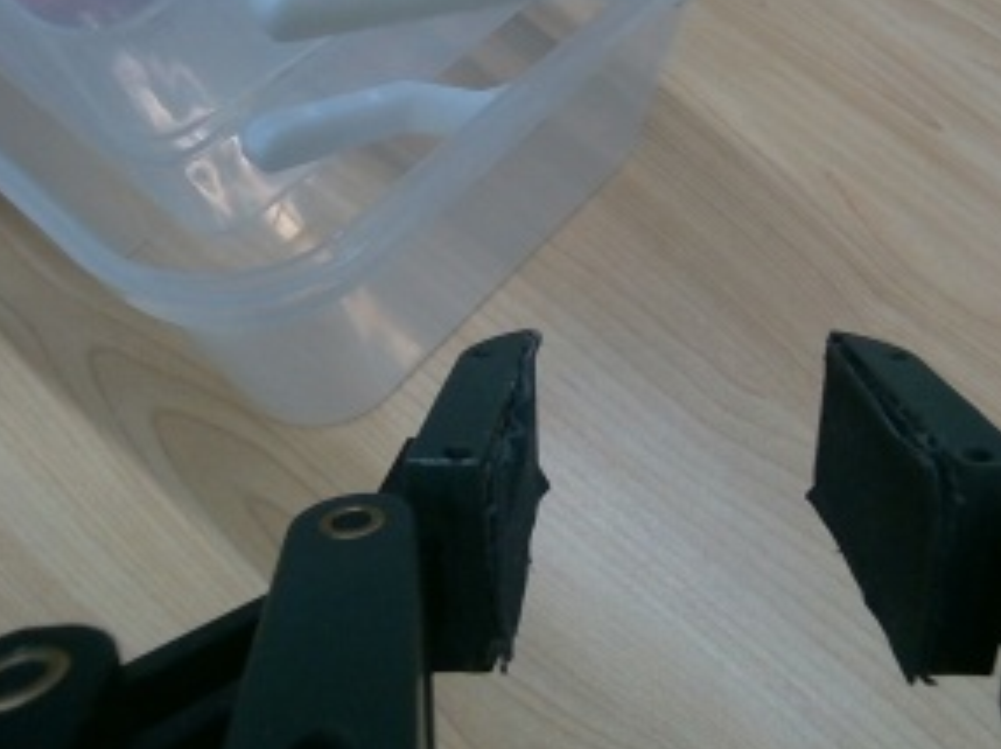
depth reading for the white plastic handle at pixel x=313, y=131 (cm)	26.7
